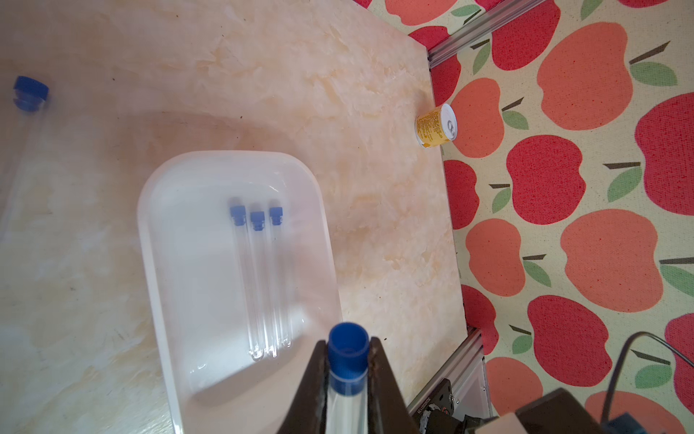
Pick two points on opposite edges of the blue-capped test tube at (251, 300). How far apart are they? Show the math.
True size ~ 16.5 cm
Edge pixels: (239, 205), (259, 359)
Apparent size = sqrt((259 - 239)**2 + (359 - 205)**2) = 155 px
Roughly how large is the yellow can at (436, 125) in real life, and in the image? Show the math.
True size ~ 9.1 cm
Edge pixels: (416, 134), (455, 118)
Apparent size = sqrt((455 - 416)**2 + (134 - 118)**2) = 42 px
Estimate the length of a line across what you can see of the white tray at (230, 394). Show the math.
True size ~ 16.3 cm
Edge pixels: (151, 306), (335, 274)
Apparent size = sqrt((335 - 151)**2 + (306 - 274)**2) = 187 px
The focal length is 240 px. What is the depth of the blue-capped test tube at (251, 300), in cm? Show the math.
Depth = focal length * true size / apparent size = 240 * 16.5 / 155 = 25.5 cm
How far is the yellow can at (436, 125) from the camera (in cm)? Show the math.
Depth = focal length * true size / apparent size = 240 * 9.1 / 42 = 52.0 cm
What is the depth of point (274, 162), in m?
0.252
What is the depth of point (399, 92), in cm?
52.6
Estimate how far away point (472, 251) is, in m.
0.676
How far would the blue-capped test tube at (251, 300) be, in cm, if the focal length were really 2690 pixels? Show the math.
Depth = focal length * true size / apparent size = 2690 * 16.5 / 155 = 286.4 cm
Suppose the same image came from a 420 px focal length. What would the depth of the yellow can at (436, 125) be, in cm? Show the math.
Depth = focal length * true size / apparent size = 420 * 9.1 / 42 = 91.0 cm
